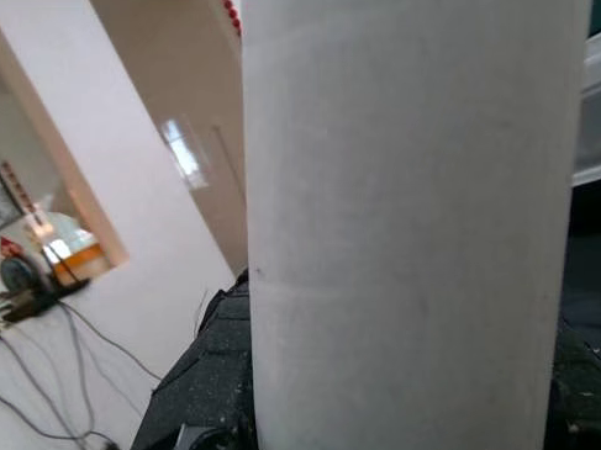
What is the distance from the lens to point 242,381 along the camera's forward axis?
2.57 inches

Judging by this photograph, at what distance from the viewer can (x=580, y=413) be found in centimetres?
5.9

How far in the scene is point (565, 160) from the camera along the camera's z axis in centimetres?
5.5

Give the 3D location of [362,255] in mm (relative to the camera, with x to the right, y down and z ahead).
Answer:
(7, 3, 52)

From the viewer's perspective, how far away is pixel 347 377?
54 millimetres

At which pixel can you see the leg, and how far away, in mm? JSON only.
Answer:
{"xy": [414, 232], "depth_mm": 51}

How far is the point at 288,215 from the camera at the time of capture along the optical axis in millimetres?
56

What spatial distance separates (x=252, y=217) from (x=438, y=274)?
0.077 feet

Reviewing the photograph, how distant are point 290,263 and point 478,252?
2.0 cm

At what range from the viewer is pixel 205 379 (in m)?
0.07

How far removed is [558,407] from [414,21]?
49 millimetres

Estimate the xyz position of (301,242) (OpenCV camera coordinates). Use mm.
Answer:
(0, 2, 55)

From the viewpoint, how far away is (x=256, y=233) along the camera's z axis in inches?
2.39

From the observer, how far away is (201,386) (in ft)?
0.22
